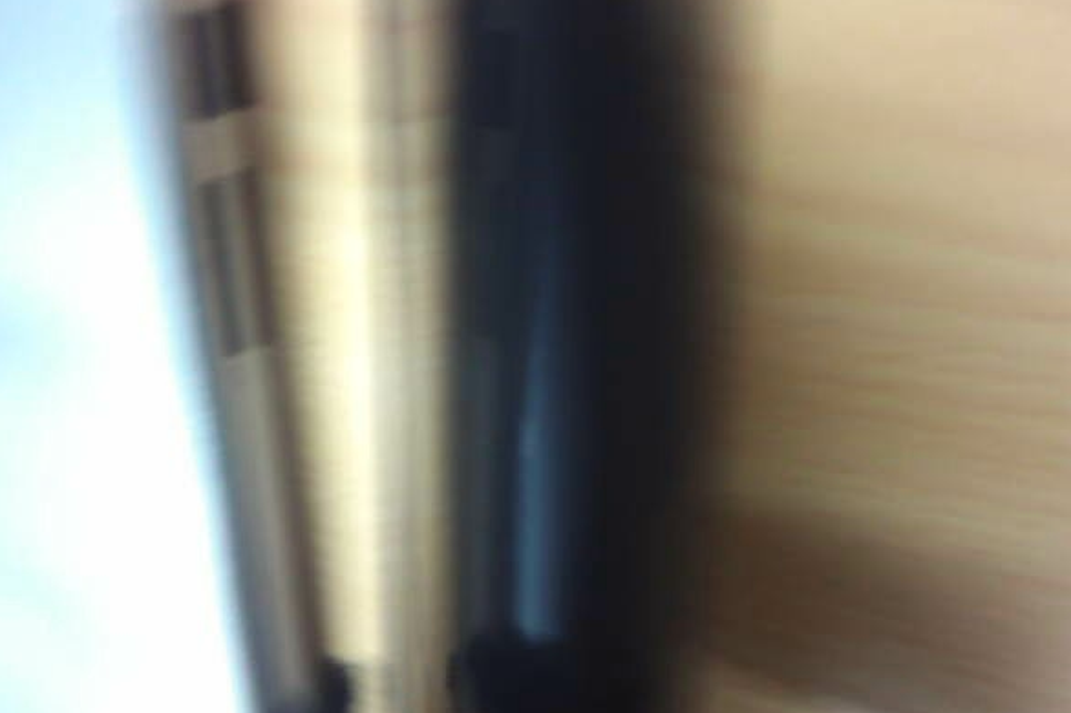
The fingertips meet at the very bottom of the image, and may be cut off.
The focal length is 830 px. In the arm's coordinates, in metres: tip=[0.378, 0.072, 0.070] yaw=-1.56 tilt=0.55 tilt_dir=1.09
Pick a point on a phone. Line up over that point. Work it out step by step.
Phone: at (578, 351)
Where the gripper would land: (599, 570)
Gap right in the image ≈ -0.005 m
Gap up in the image ≈ 0.032 m
Image right, in the arm's axes = (cos(yaw), sin(yaw)) = (cos(-1.56), sin(-1.56)) = (0.011, -1.000)
Image up, in the arm's axes = (-sin(yaw), cos(yaw)) = (1.000, 0.011)
Move = gap right × image right + gap up × image up = -0.005 × (0.011, -1.000) + 0.032 × (1.000, 0.011) = (0.032, 0.005) m
Target = tip + move = (0.378, 0.072) + (0.032, 0.005) = (0.410, 0.077) m
Distance to move = √(0.032² + 0.005²) = 0.032 m
Lined up before the move (within 0.02 m)? 0.032 ≥ 0.02, so no
